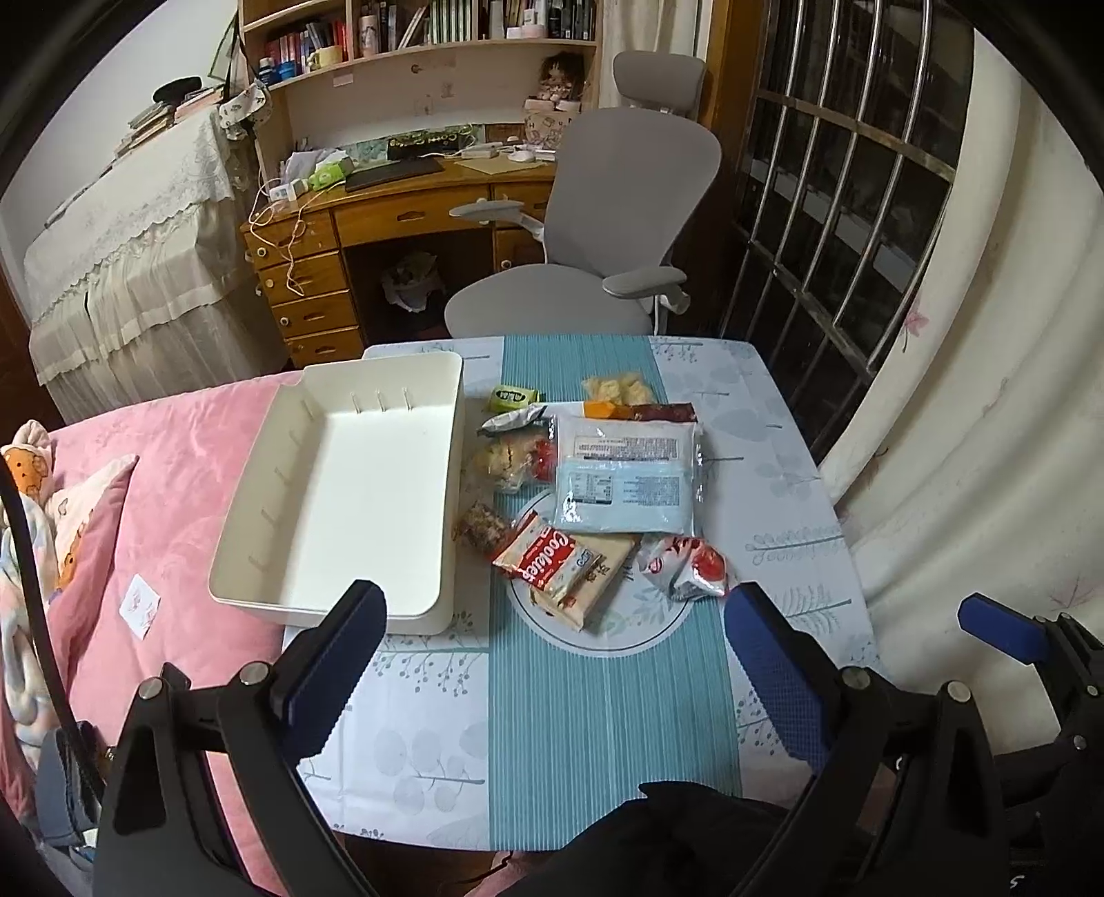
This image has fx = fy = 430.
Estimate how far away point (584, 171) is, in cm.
93.3
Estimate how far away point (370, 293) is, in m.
1.42
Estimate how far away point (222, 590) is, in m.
0.32
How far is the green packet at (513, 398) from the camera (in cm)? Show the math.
Physical span ≈ 6.4 cm
Edge pixels: (488, 398), (538, 398)
Span in pixels = 538 − 488 = 50 px
Distance from the camera = focal length × physical span ÷ span in pixels = 430 × 6.4 ÷ 50 = 55.0 cm
